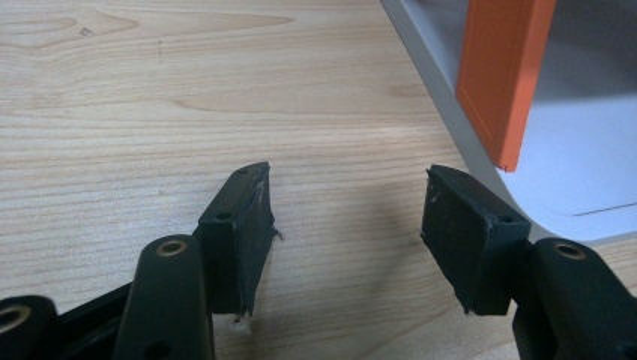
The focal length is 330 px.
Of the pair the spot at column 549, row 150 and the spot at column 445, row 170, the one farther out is the spot at column 549, row 150.
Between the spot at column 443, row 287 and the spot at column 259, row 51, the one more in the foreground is the spot at column 443, row 287.
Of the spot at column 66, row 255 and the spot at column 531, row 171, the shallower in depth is the spot at column 66, row 255.
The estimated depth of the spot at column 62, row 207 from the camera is 0.10 meters.
